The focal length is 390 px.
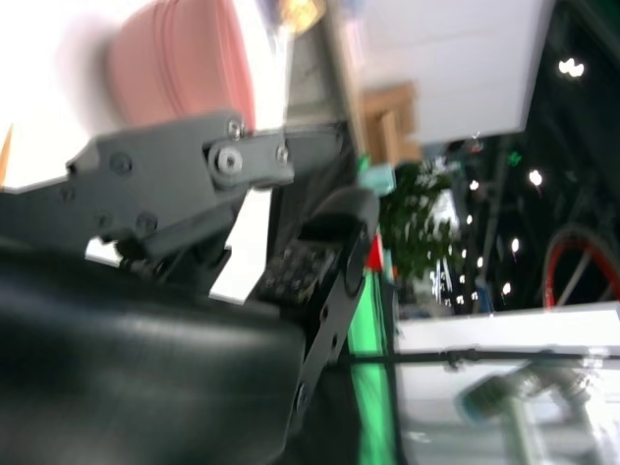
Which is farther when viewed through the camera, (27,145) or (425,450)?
(425,450)

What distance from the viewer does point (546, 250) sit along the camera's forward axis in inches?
175.82

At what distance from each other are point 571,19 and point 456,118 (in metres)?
2.43

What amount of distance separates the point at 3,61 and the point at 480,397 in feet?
5.32

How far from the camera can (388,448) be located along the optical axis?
72.8cm

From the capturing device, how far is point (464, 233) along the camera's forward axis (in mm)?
4937

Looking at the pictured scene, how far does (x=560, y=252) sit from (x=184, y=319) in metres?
5.00

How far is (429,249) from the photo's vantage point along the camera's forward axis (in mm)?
3663

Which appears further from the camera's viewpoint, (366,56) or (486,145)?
(486,145)

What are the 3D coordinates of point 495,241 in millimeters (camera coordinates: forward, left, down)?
(4945, -2391, 113)

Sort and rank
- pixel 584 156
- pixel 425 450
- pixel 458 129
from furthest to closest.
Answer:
pixel 584 156
pixel 458 129
pixel 425 450

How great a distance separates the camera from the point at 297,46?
188.7 cm

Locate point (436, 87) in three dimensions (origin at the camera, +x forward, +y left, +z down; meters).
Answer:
(2.323, -0.765, -0.878)

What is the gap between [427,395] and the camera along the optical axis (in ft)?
7.08

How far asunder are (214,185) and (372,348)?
0.83m

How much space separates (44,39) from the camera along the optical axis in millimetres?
240

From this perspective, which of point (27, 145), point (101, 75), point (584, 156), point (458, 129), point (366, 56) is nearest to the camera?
point (27, 145)

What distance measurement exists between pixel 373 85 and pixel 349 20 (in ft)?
1.38

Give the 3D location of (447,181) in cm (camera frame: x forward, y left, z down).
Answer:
(428.9, -152.9, -56.9)

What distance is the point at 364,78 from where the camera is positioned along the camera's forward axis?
7.524 feet

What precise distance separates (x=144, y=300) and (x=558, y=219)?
4.99m

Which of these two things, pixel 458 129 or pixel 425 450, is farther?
pixel 458 129

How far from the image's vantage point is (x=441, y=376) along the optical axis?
219.6cm
